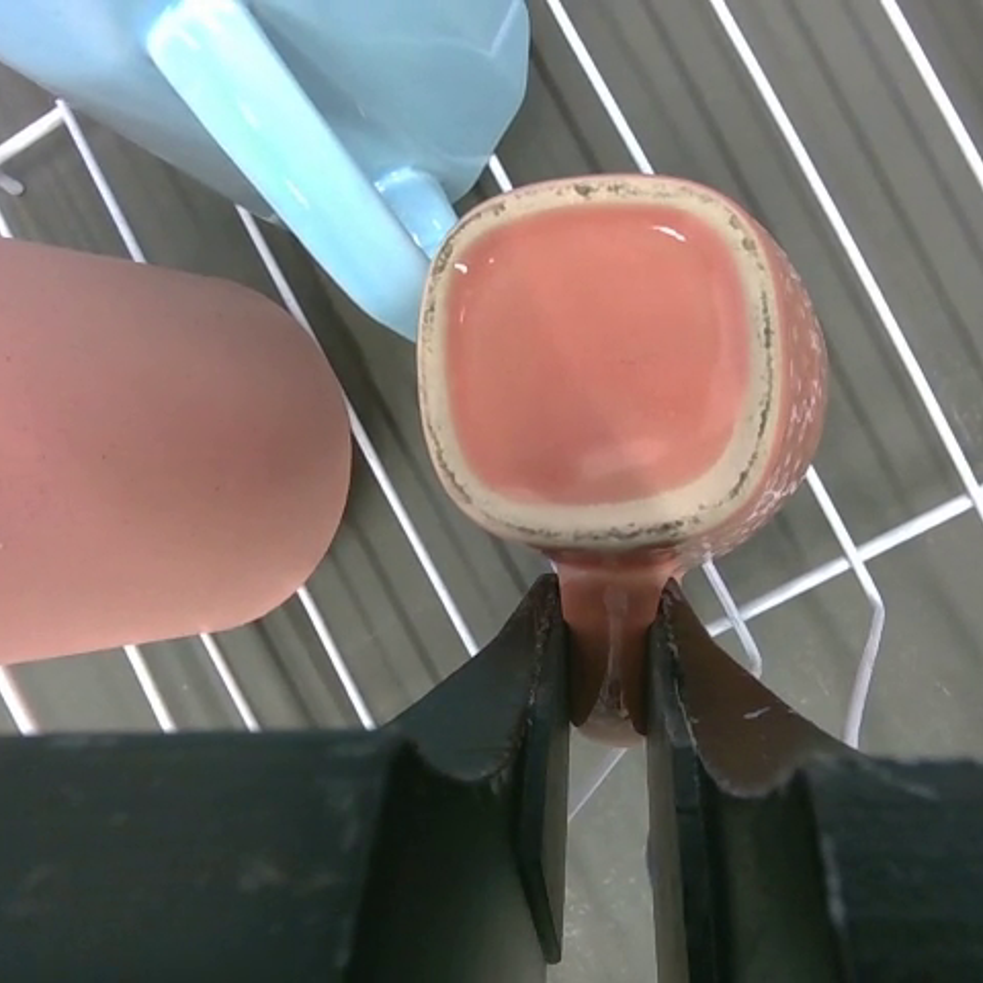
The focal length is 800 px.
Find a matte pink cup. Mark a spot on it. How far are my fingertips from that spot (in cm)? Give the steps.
Where the fingertips would meet: pixel (609, 596), depth ≈ 14.9 cm
Matte pink cup: pixel (146, 451), depth ≈ 13.1 cm
Forward = object depth - fingertip depth = 13.1 - 14.9 = -1.8 cm
Right of the fingertips ≈ -7.7 cm
Down from the fingertips ≈ -2.6 cm
Total distance = √(forward² + right² + down²) = √((-1.8)² + (-7.7)² + (-2.6)²) = 8.3 cm
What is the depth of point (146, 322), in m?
0.141
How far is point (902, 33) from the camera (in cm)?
18.2
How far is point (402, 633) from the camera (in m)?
0.205
